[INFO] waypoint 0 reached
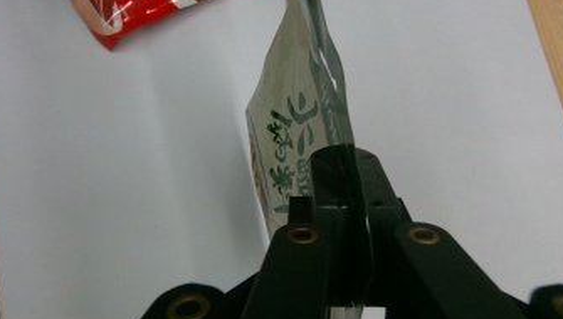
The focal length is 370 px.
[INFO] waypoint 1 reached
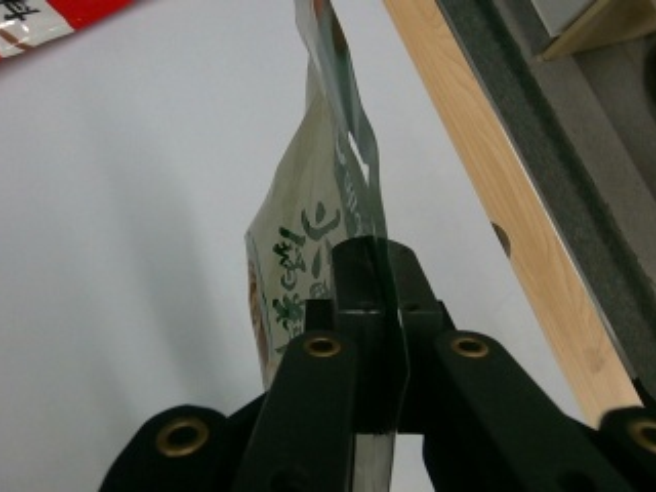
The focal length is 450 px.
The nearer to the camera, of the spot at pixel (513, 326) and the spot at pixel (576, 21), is the spot at pixel (513, 326).
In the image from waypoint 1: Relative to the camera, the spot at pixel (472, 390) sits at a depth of 6.1 cm.
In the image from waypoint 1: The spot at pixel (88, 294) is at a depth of 31.0 cm.
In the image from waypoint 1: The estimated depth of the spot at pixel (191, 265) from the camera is 33.6 cm.
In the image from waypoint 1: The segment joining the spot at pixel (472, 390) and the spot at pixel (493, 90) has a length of 144.0 cm.
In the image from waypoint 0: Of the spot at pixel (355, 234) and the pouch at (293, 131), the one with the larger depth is the pouch at (293, 131).
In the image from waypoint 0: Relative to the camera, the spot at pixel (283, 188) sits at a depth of 16.9 cm.
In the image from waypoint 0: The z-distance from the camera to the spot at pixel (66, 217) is 25.9 cm.
